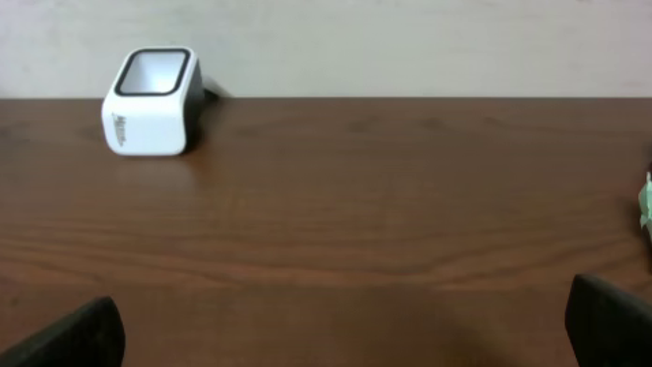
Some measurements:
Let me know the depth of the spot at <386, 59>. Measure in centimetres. 57.2cm or so.
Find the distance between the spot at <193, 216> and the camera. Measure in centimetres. It's roughly 39.9cm from the lens.
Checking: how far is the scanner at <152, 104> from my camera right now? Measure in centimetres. The camera is 45.5cm from the scanner at <152, 104>.
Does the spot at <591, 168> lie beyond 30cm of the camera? yes
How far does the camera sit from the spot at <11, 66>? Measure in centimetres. The spot at <11, 66> sits about 60.1cm away.
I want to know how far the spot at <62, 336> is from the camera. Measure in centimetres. Roughly 7.7cm.
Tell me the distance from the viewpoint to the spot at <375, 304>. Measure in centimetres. 31.1cm from the camera.
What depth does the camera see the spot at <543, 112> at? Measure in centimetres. Somewhere near 55.8cm.
